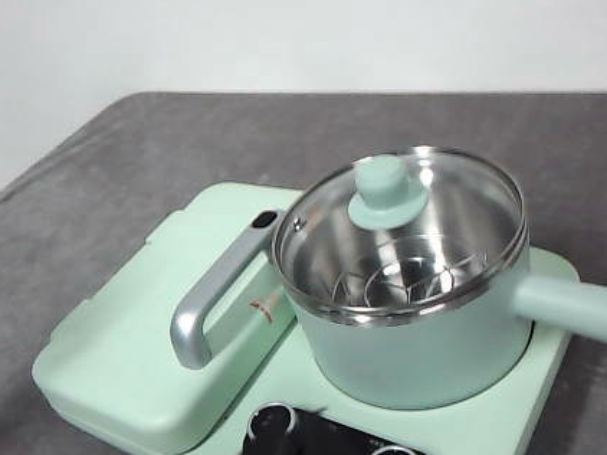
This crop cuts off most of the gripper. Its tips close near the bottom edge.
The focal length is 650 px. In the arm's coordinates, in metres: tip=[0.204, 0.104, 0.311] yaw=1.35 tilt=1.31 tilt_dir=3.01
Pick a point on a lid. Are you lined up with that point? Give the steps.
Lid: pixel (402, 236)
Spot straight below the gripper: below the image
Offset right in the image ≈ 0.025 m
Offset up in the image ≈ 0.259 m
Image right, in the arm's axes = (cos(yaw), sin(yaw)) = (cos(1.35), sin(1.35)) = (0.219, 0.976)
Image up, in the arm's axes = (-sin(yaw), cos(yaw)) = (-0.976, 0.219)
Move = offset right × image right + offset up × image up = 0.025 × (0.219, 0.976) + 0.259 × (-0.976, 0.219) = (-0.247, 0.081) m
Goal = tip + move = (0.204, 0.104) + (-0.247, 0.081) = (-0.043, 0.185) m
Distance to move = √((-0.247)² + 0.081²) = 0.260 m
Lined up (within 0.02 m)? 0.260 ≥ 0.02, so no
